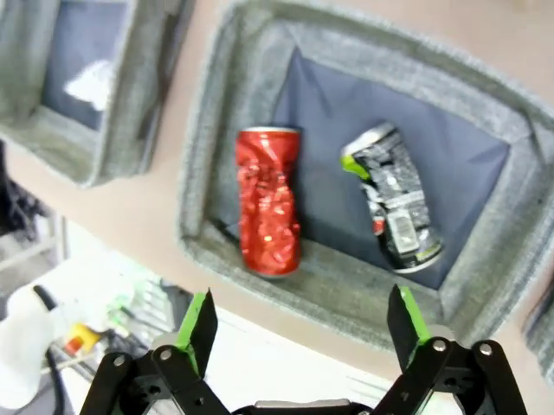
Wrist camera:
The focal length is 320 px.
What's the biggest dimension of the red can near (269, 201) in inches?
Around 4.8 inches long.

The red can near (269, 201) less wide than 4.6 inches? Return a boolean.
true

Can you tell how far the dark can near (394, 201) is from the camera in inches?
The camera is 9.0 inches from the dark can near (394, 201).

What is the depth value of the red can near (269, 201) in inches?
Maybe 10.0 inches.

